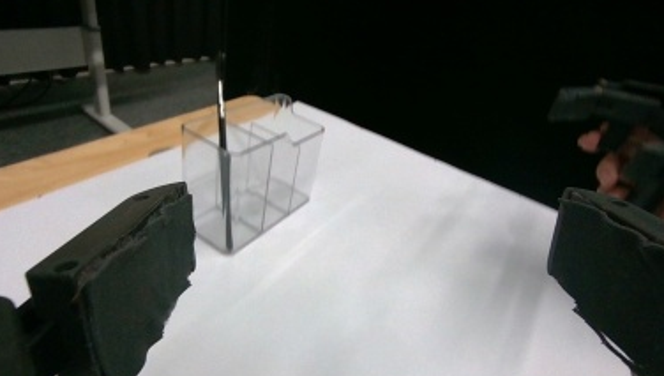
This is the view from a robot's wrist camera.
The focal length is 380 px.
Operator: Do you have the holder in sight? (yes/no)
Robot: yes
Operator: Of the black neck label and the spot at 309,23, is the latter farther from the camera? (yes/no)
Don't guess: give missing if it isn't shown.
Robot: missing
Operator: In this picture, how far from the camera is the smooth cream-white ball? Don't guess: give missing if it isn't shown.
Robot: missing
